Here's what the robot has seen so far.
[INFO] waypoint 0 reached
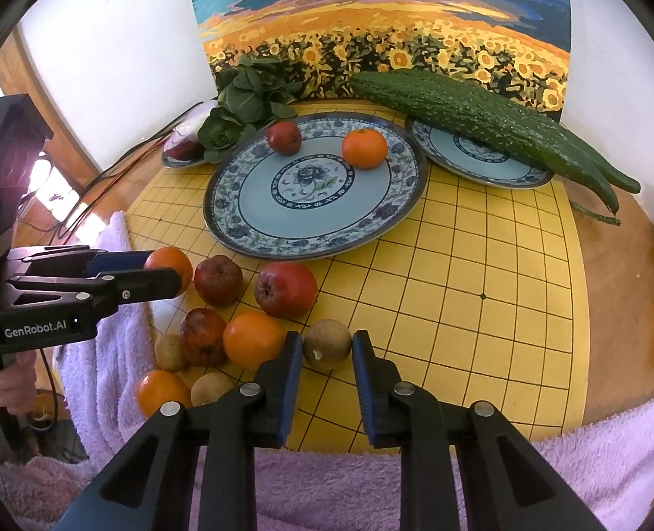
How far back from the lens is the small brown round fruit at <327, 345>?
11.6 centimetres
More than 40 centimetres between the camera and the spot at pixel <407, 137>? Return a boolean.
False
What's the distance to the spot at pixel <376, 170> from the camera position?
19.5 centimetres
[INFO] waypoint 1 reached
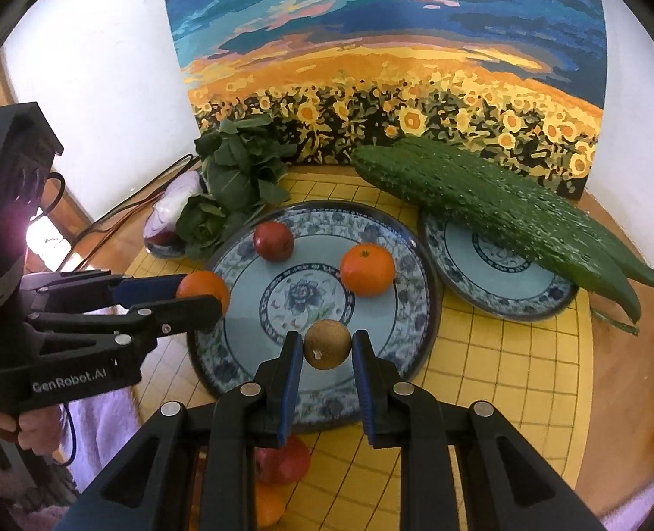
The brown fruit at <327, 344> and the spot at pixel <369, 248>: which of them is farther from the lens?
The spot at pixel <369, 248>
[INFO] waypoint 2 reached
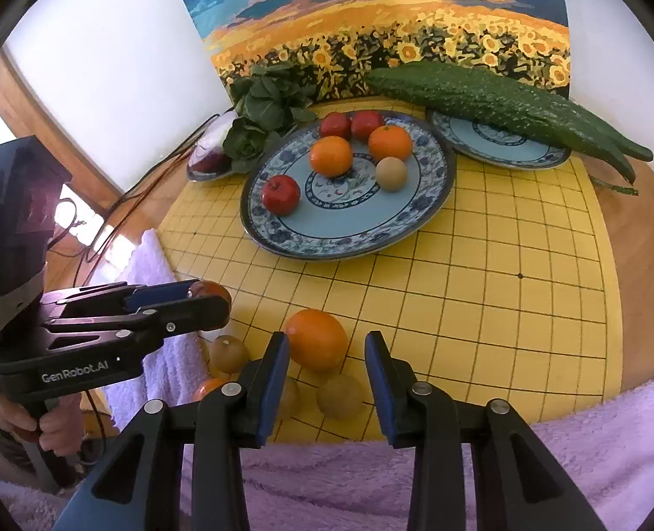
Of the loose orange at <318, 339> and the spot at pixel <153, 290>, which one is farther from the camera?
The spot at pixel <153, 290>
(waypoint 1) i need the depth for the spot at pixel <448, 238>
19.2 centimetres
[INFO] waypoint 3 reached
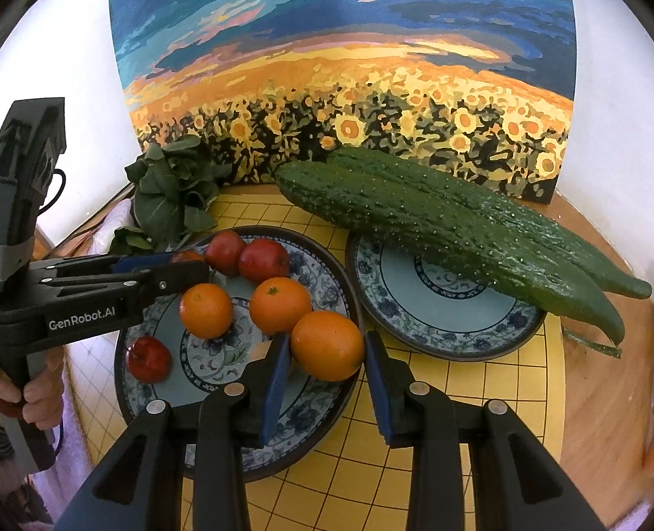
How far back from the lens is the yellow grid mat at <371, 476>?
10.1 centimetres
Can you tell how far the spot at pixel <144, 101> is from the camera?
21.5 centimetres
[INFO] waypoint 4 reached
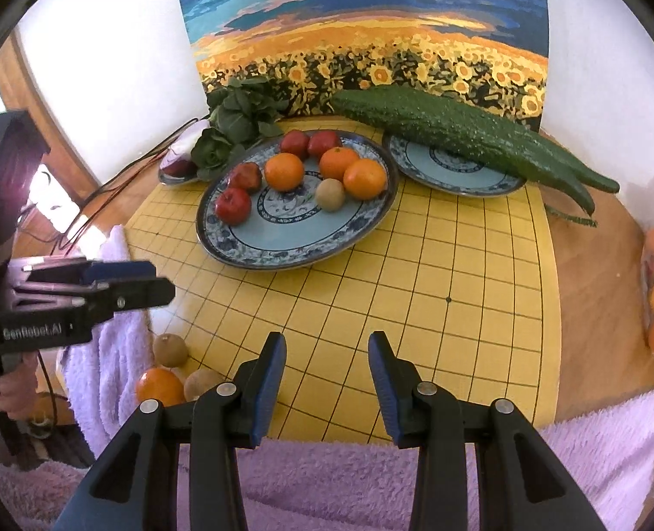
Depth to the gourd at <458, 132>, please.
18.1 centimetres
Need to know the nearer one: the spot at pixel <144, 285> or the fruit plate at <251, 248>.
The spot at pixel <144, 285>
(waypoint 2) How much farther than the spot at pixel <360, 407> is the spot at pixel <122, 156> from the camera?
26.3 centimetres
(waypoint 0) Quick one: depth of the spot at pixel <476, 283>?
14.0 centimetres
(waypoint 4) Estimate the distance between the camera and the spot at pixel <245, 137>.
26.3 centimetres
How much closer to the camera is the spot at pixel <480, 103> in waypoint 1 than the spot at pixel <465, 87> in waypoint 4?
5.2 centimetres
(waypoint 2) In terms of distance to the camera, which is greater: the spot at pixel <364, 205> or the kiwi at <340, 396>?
The spot at pixel <364, 205>
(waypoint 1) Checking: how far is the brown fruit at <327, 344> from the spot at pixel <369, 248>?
7.1 centimetres
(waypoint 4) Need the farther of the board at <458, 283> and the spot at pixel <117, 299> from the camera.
The board at <458, 283>
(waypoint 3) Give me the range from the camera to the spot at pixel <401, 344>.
14.6 centimetres
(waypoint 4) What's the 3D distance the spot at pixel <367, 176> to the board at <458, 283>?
9.5 centimetres
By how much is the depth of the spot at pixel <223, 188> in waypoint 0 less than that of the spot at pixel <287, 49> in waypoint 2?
5.3 centimetres
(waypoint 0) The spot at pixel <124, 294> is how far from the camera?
10.8 centimetres
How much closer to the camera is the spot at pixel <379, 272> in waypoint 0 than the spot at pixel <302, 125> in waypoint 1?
11.0 centimetres
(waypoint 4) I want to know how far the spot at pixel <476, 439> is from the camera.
5.9 centimetres
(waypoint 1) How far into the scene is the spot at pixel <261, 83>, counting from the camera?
23.7 centimetres
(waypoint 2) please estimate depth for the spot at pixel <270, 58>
27.5 centimetres
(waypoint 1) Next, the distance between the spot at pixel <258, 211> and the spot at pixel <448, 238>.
16.3 centimetres
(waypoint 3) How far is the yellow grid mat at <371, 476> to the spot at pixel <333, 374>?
6.2 centimetres
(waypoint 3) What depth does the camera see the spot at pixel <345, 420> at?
12.2 centimetres
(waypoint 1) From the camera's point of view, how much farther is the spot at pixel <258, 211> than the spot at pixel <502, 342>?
8.7 centimetres
